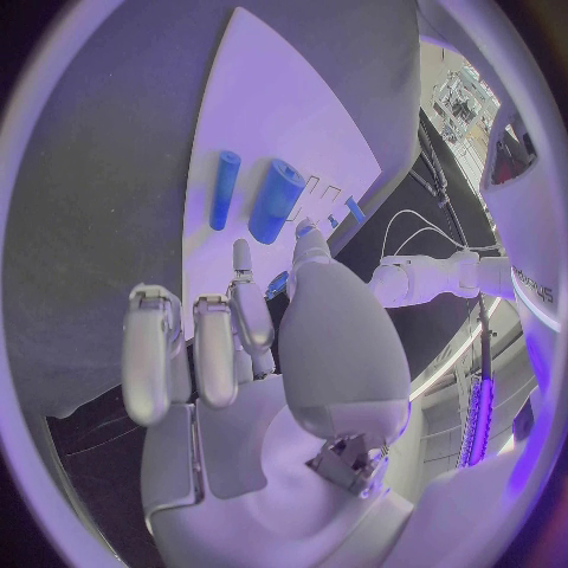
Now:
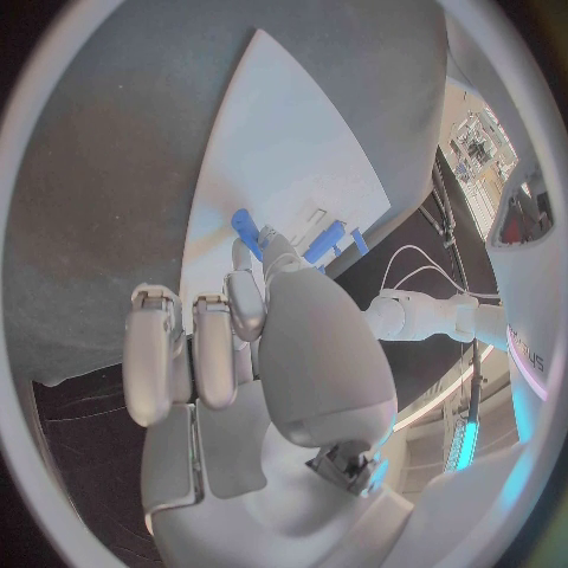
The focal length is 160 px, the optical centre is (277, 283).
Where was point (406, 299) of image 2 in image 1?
[407, 264]
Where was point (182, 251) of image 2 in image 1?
[181, 242]
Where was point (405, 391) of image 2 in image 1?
[416, 359]
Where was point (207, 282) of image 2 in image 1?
[207, 273]
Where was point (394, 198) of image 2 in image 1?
[384, 163]
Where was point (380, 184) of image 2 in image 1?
[369, 148]
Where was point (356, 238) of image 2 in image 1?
[352, 208]
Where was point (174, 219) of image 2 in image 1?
[170, 208]
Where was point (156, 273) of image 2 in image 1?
[157, 270]
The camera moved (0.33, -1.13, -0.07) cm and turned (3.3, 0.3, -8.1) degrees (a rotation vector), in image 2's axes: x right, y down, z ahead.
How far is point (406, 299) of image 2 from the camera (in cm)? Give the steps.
Same point in image 1: (407, 264)
Lens distortion: too large to triangulate
Depth ≈ 34.1 cm
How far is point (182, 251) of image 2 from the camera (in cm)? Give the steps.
Same point in image 1: (181, 242)
Lens distortion: too large to triangulate
Depth ≈ 13.0 cm
